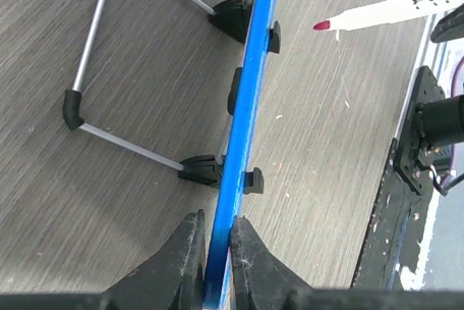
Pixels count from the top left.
Reading the scene right to left like a line of text, which comes first, the blue strip at (229,204) or the marker at (414,5)?
the marker

Seen from the reverse side of a transparent slide of this photo, which side of the marker at (414,5) is the blue strip at (229,204) on: left or right?
right

